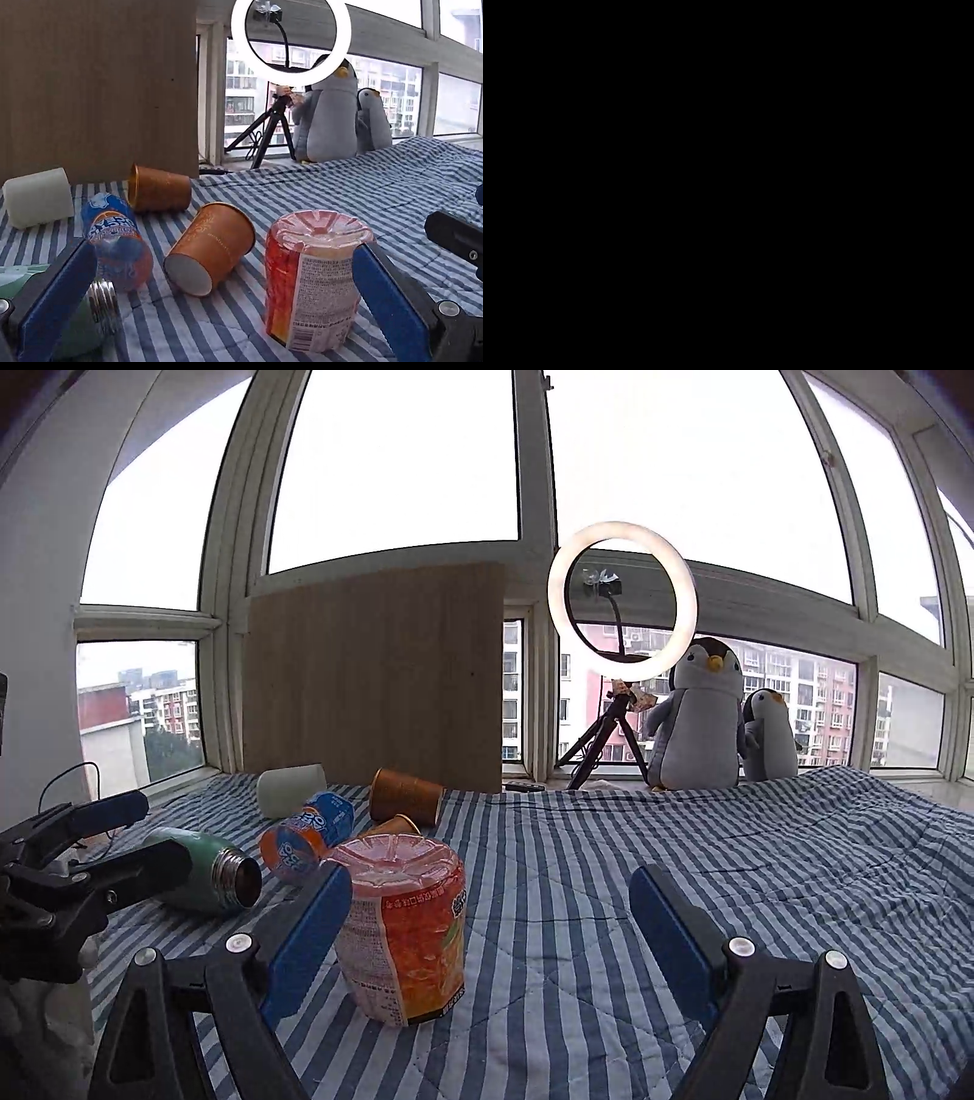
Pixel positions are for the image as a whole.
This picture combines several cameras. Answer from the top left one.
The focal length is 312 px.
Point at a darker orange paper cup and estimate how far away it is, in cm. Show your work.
Position in the image: (158, 189)
Opposite edges: (154, 212), (163, 170)
Size in pixels = √((163 − 154)² + (212 − 170)²) = 43 px
True size ≈ 6.2 cm
Depth = focal length × true size ÷ size in pixels = 312 × 6.2 ÷ 43 = 45.0 cm
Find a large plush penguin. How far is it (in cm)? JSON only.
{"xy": [330, 118], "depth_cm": 75.2}
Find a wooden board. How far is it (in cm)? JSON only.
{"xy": [72, 82], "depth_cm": 53.7}
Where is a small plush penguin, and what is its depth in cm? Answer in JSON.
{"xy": [375, 120], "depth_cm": 83.1}
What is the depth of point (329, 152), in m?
0.752
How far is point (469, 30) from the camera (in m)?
1.115
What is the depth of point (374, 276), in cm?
9.0
